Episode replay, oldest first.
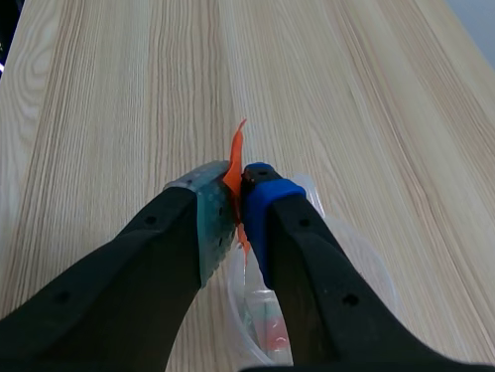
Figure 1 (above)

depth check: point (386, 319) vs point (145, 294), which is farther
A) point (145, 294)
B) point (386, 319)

A) point (145, 294)

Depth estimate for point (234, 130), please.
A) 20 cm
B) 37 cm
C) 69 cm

B) 37 cm

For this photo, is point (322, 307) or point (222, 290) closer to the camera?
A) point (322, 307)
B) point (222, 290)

A) point (322, 307)

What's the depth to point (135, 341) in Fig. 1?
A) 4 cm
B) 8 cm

B) 8 cm

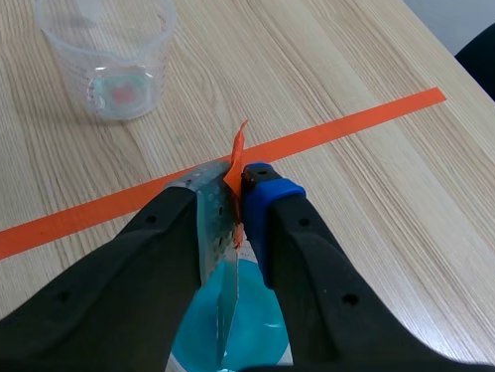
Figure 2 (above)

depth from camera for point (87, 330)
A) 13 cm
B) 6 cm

B) 6 cm

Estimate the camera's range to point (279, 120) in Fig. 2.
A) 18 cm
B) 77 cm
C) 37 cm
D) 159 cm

C) 37 cm

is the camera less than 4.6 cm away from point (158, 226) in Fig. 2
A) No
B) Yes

A) No

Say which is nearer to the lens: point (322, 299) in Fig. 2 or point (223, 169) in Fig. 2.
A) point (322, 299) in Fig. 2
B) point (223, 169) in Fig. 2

A) point (322, 299) in Fig. 2

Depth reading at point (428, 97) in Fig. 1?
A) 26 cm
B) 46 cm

B) 46 cm

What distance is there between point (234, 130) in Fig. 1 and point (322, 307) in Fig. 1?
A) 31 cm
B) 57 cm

A) 31 cm

